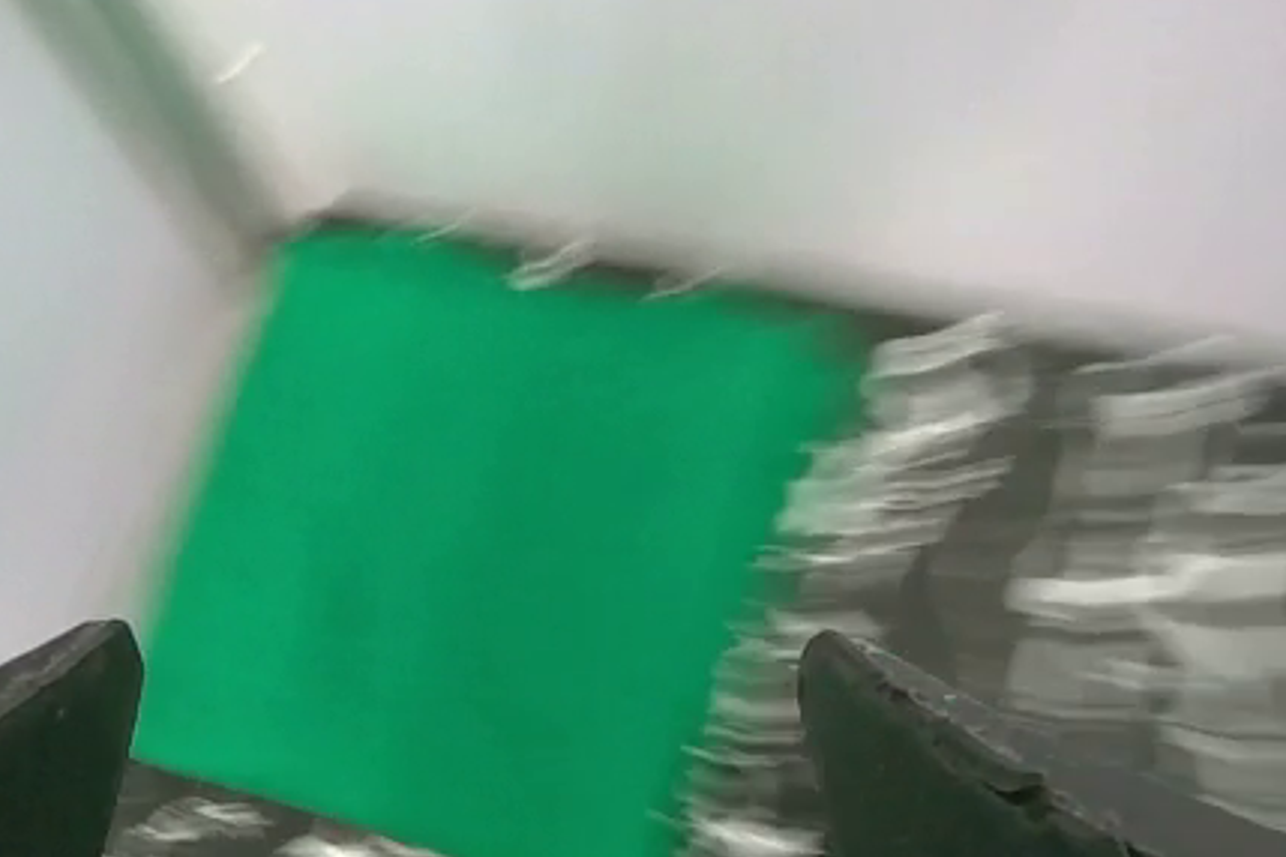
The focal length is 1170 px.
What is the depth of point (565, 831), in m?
0.396
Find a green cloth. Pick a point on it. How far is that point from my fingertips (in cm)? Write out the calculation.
Where the fingertips would meet: pixel (466, 669), depth ≈ 14.9 cm
Green cloth: pixel (481, 522), depth ≈ 44.6 cm
Forward = object depth - fingertip depth = 44.6 - 14.9 = 29.7 cm
Right of the fingertips ≈ 0.2 cm
Down from the fingertips ≈ -1.7 cm
Straight-line distance = sqrt(forward^2 + right^2 + down^2) = sqrt(29.7^2 + 0.2^2 + (-1.7)^2) = 29.7 cm
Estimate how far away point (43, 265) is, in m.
0.442
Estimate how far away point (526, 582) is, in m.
0.433
